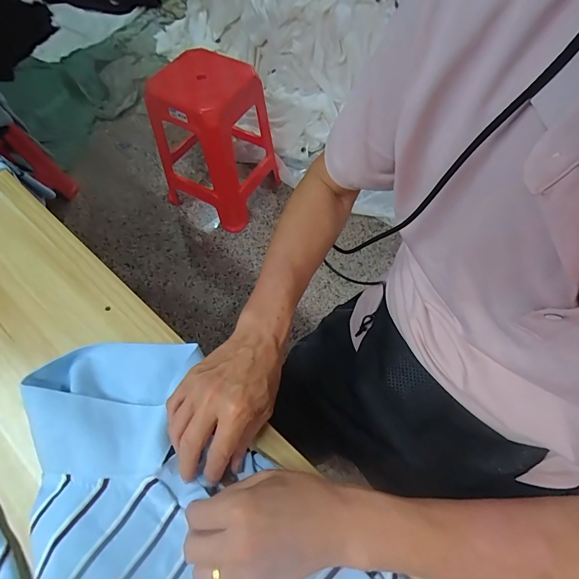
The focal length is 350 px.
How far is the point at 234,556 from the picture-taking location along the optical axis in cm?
25.8

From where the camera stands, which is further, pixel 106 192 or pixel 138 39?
pixel 138 39

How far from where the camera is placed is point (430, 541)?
0.272m

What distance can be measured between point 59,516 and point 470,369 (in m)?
0.417

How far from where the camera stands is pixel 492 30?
206 mm

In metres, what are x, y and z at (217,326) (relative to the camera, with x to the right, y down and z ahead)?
(-0.246, 0.125, 1.177)

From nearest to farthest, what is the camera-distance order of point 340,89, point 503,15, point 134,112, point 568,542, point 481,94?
1. point 503,15
2. point 481,94
3. point 568,542
4. point 340,89
5. point 134,112

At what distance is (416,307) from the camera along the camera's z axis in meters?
0.383

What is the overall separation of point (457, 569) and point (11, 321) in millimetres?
549

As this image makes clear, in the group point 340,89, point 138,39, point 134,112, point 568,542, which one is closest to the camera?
point 568,542

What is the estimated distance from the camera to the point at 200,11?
1.597 metres

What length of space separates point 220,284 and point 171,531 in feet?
3.180

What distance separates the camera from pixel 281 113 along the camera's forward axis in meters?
1.468

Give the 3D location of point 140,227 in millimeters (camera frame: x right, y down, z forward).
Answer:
(-597, -247, 1384)

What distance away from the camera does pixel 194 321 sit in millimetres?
1189

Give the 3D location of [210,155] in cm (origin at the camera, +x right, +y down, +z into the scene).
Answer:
(-26.3, -44.3, 114.4)

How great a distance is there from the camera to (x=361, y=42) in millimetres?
1308

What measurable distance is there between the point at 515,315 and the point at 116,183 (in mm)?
1595

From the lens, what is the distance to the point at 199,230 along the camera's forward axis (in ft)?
4.489

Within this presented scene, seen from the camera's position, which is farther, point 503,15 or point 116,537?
point 116,537

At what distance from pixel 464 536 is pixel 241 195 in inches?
46.11

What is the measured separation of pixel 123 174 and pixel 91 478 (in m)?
1.448
